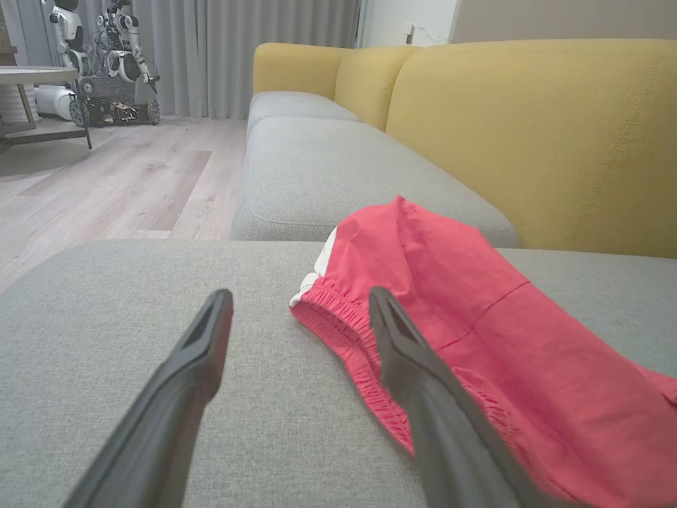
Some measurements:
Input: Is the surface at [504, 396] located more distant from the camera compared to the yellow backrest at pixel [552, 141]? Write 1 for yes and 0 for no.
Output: 0
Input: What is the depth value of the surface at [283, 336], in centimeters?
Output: 28
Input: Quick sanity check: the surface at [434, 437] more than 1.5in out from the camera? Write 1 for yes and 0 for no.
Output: 1
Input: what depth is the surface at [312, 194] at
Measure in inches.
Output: 27
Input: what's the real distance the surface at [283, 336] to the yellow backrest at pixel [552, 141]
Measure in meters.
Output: 0.69
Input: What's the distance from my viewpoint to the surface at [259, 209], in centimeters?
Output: 64
